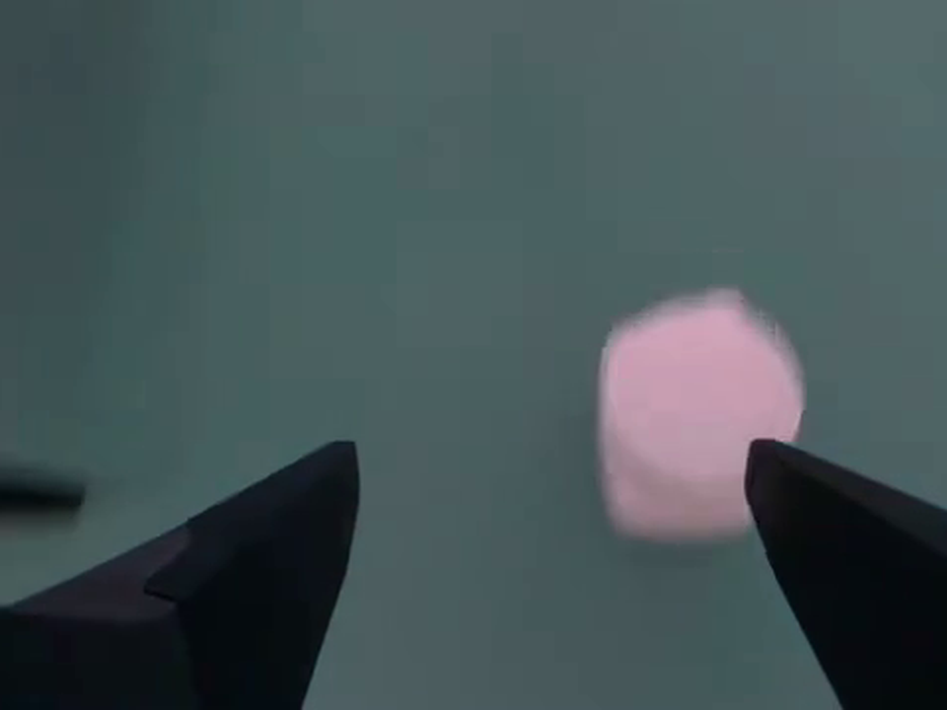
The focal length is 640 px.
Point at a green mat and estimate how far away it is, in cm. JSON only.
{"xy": [452, 198], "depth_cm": 24.2}
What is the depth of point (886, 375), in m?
0.21
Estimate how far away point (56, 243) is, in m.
0.26
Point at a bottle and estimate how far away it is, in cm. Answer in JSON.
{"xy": [699, 438], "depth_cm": 12.2}
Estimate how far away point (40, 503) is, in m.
0.23
